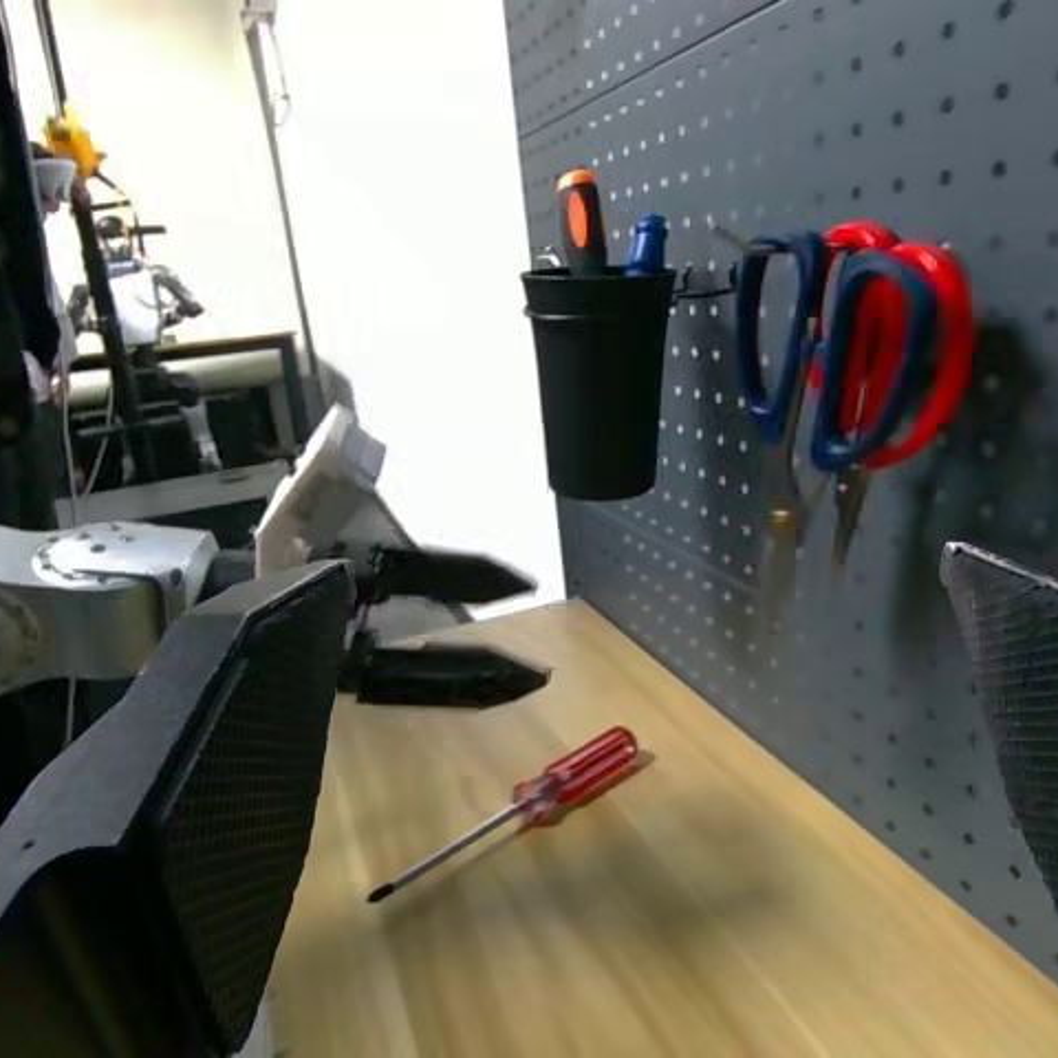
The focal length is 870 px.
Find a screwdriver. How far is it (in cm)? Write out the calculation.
Location: (600, 761)
Endpoints: (369, 903), (636, 744)
Apparent size = √((636 - 369)² + (903 - 744)²) = 311 px
Actual size ≈ 17.4 cm
Distance from the camera = focal length × actual size / apparent size = 870 × 17.4 / 311 = 48.7 cm
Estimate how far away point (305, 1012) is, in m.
0.38
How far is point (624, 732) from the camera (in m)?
0.53
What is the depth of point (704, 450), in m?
0.54
